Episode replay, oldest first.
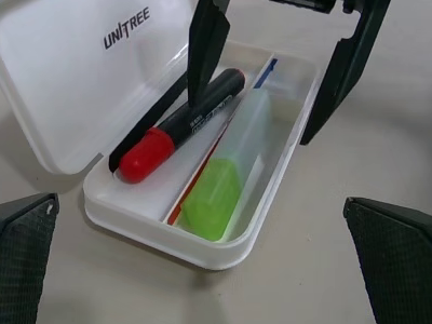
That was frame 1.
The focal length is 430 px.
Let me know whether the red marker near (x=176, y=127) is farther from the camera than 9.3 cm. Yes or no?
Yes

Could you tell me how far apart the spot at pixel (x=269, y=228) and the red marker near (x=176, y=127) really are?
Somewhere around 6.3 cm.

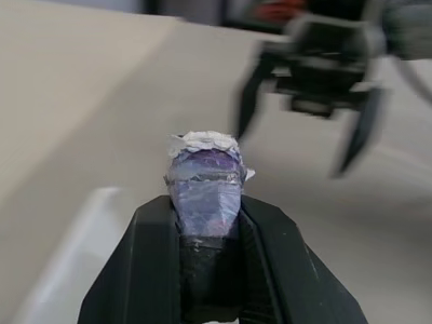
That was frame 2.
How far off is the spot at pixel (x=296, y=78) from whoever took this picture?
It's roughly 32.5 cm from the lens.

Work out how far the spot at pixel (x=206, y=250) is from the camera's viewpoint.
Looks like 8.0 cm.

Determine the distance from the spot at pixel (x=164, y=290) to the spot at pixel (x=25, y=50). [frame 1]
Roughly 10.0 cm in a straight line.

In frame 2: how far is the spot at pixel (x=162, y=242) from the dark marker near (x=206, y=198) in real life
Roughly 1.8 cm.

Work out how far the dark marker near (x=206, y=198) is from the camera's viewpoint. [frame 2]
Roughly 8.6 cm from the viewpoint.

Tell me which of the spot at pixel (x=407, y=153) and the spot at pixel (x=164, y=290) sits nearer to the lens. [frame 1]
Should be the spot at pixel (x=164, y=290).

